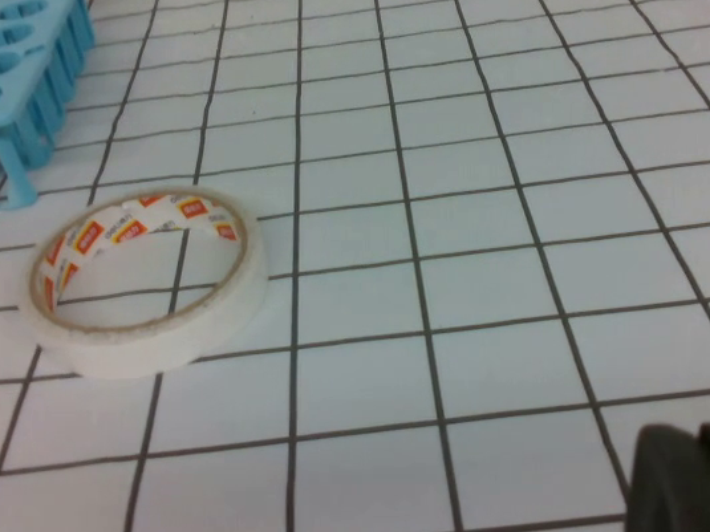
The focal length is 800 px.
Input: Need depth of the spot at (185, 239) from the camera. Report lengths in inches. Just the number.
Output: 13.7
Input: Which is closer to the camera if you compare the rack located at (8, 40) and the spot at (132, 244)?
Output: spot at (132, 244)
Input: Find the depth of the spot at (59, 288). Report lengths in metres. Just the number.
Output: 0.325
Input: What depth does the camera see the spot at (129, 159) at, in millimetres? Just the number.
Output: 400
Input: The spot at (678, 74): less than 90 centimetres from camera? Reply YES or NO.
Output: YES
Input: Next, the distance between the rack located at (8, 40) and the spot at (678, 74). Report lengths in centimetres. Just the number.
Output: 34.4
